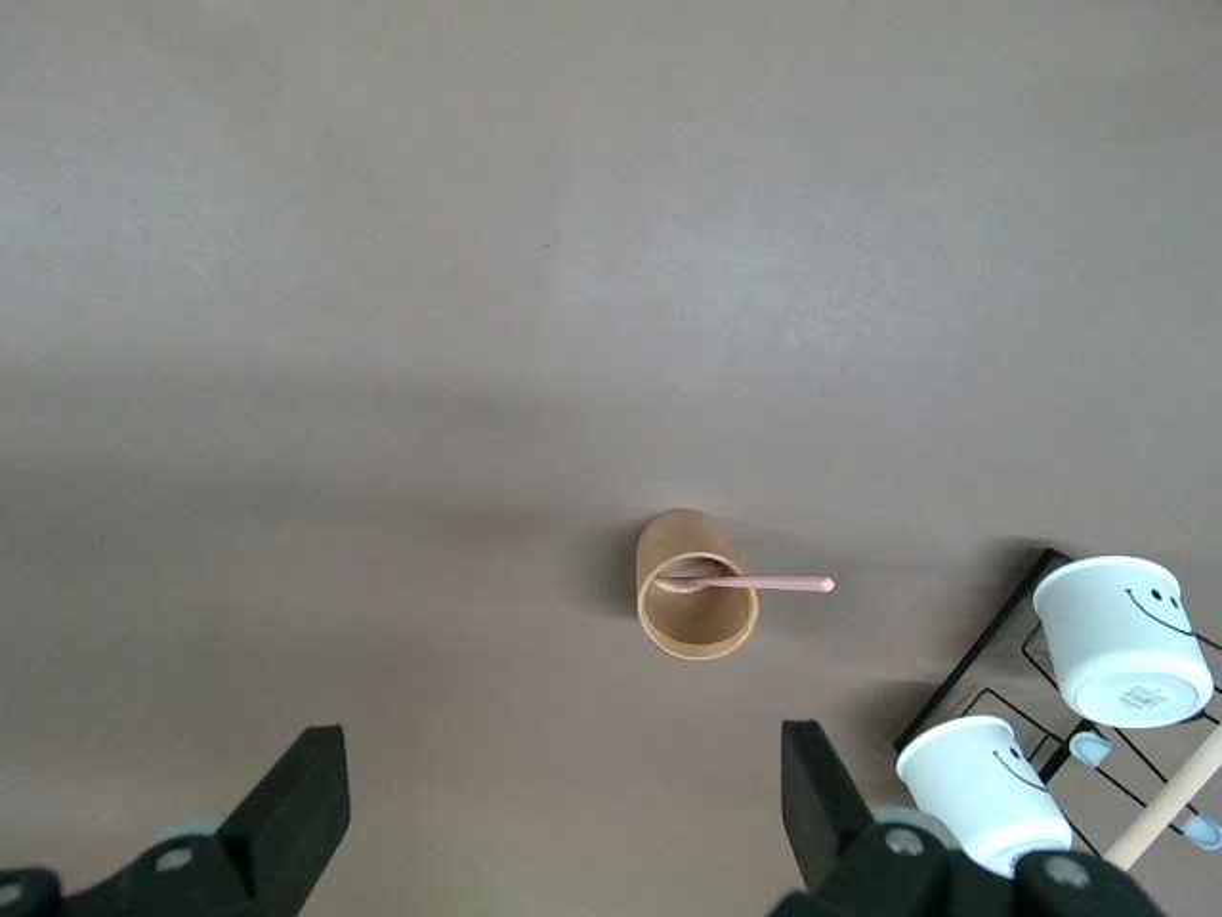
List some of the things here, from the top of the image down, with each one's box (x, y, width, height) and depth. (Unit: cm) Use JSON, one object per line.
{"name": "brown cup", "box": [636, 508, 122, 153], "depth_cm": 54.8}
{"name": "white smiley face cup", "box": [1033, 556, 181, 172], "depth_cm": 47.1}
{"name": "white smiley face cup", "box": [895, 716, 178, 163], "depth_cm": 52.3}

